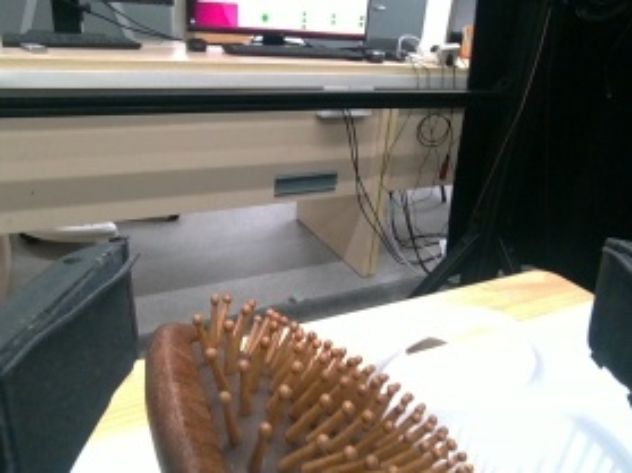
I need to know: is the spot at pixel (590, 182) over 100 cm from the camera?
yes
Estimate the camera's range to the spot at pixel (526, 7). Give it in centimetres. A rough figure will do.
123
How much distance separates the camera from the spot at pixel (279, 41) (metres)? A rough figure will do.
1.62
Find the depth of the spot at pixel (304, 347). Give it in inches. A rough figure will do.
5
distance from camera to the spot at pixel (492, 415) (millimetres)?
241
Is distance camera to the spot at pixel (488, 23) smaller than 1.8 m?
yes
